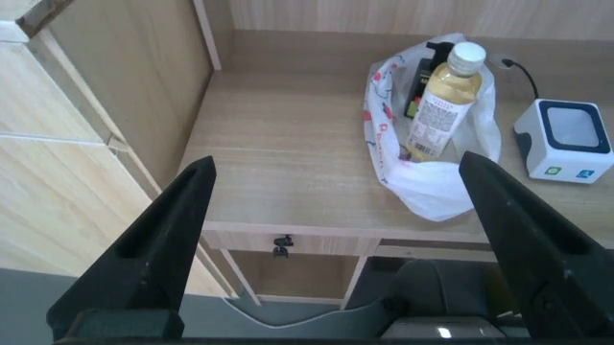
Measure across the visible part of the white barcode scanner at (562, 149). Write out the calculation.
Physical size ≈ 12.2 cm
Edge pixels: (560, 181), (567, 100)
Size in the image = √((567 − 560)² + (181 − 100)²) = 81 px
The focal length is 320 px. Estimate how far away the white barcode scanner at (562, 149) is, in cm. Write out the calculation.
Distance = focal length × physical size ÷ size in the image = 320 × 12.2 ÷ 81 = 48.2 cm
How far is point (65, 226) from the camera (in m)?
0.61
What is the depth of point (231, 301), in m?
1.04
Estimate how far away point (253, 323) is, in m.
1.01
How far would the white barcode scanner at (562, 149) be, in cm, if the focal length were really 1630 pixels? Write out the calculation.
Distance = focal length × physical size ÷ size in the image = 1630 × 12.2 ÷ 81 = 245.5 cm
